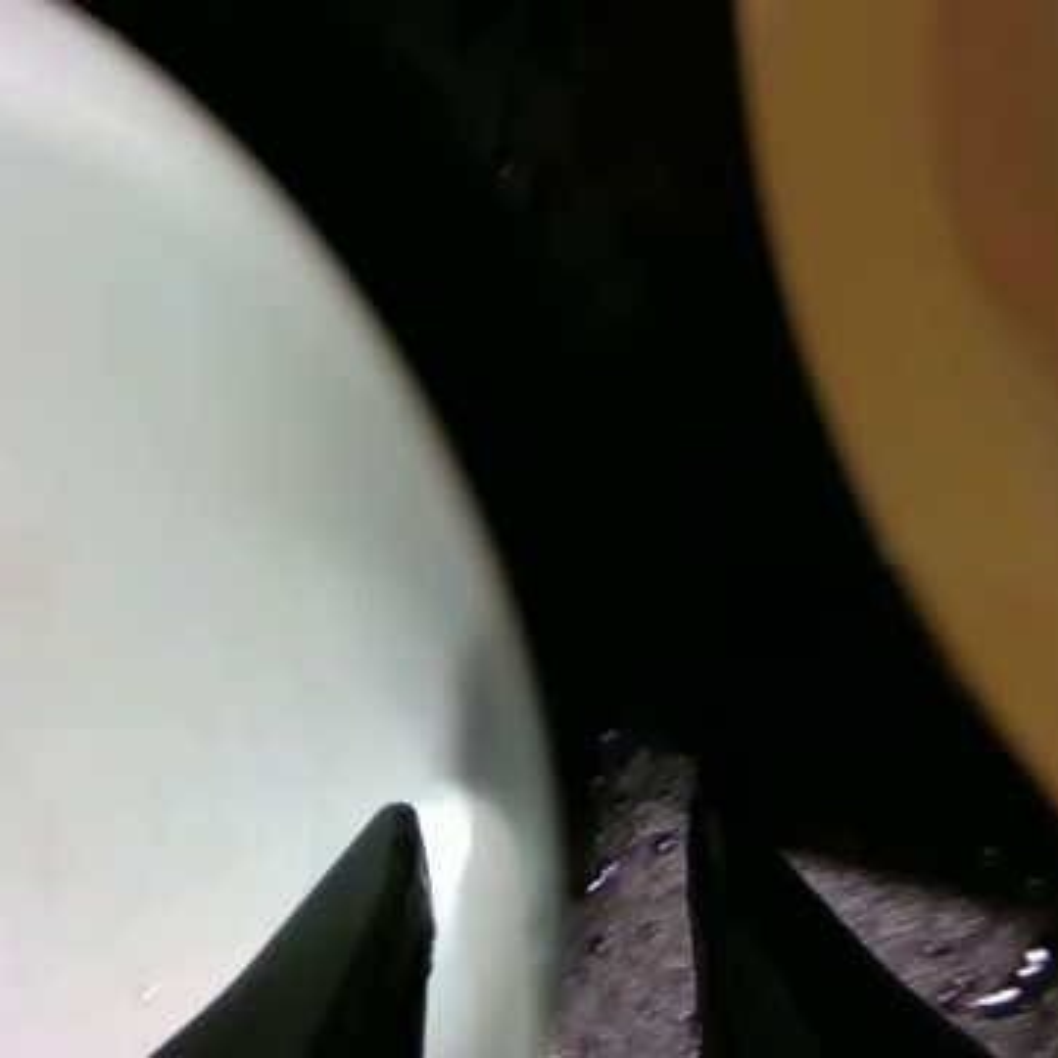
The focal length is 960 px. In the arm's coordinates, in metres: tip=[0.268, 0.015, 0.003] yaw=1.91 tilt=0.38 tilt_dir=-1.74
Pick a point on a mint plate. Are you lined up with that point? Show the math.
Mint plate: pixel (39, 442)
Where the gripper would land: (554, 830)
Offset right in the image ~ -0.061 m
Offset up in the image ~ 0.040 m
Image right, in the arm's axes = (cos(yaw), sin(yaw)) = (cos(1.91), sin(1.91)) = (-0.333, 0.943)
Image up, in the arm's axes = (-sin(yaw), cos(yaw)) = (-0.943, -0.333)
Move = offset right * image right + offset up * image up = -0.061 * (-0.333, 0.943) + 0.040 * (-0.943, -0.333) = (-0.017, -0.071) m
Goal = tip + move = (0.268, 0.015) + (-0.017, -0.071) = (0.251, -0.056) m
Length of the move = sqrt((-0.017)**2 + (-0.071)**2) = 0.073 m
Lined up (within 0.02 m)? 0.073 >= 0.02, so no
